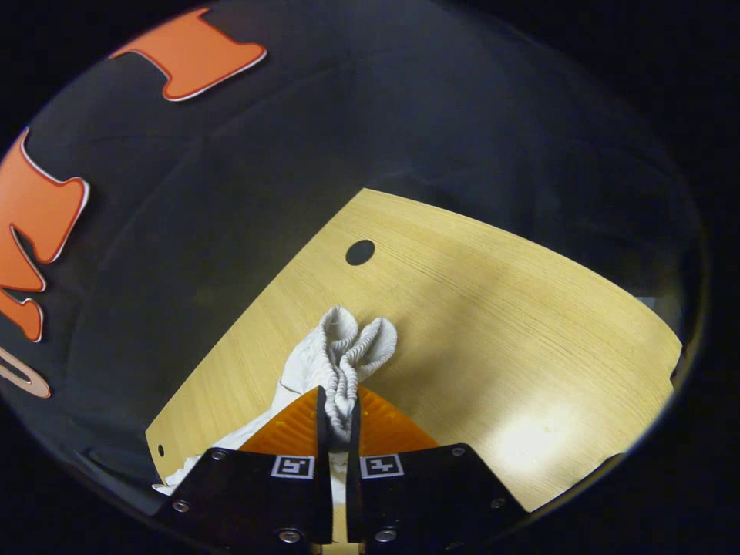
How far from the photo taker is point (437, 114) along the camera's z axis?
428 mm

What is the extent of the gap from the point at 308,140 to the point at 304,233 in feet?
0.63

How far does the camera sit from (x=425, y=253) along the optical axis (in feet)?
1.04

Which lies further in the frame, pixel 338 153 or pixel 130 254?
pixel 338 153

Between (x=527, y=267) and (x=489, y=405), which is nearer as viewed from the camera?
(x=489, y=405)

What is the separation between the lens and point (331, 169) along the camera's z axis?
0.39 metres

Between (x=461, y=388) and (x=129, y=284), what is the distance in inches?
17.82

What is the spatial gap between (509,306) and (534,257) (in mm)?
77

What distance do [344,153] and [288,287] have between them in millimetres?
289

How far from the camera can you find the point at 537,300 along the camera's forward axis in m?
0.21

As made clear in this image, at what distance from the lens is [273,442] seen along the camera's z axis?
67 millimetres

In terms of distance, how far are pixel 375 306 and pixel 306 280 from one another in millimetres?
145

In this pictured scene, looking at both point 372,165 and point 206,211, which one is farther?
point 372,165

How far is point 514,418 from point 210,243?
1.473 ft

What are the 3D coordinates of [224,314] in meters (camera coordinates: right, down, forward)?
(-0.264, 0.078, 0.392)

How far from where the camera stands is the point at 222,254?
0.34 m

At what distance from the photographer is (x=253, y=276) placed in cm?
40.2

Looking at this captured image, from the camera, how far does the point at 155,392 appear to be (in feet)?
1.10

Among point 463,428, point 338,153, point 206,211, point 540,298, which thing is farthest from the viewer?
point 338,153

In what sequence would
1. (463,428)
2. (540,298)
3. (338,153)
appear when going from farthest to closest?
(338,153) → (540,298) → (463,428)

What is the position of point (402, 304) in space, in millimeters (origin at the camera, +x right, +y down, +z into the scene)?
(39, 36, 287)

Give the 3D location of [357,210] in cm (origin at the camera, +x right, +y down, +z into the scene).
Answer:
(-2.1, -14.3, 44.6)

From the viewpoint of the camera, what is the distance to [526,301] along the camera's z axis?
0.724 ft
